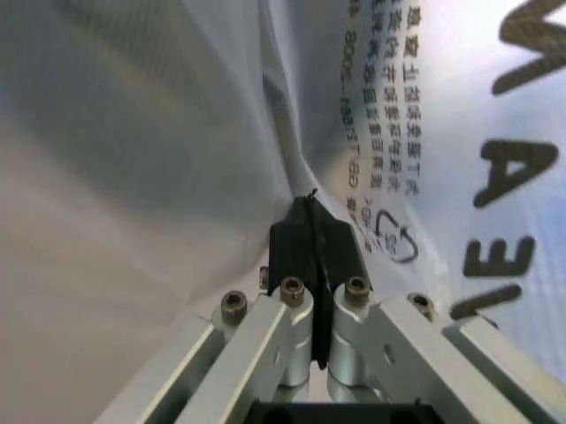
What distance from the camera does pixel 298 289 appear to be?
8.9 cm

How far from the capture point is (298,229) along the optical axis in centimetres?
12.0

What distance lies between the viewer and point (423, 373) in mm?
64

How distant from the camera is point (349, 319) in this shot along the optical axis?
8.7cm
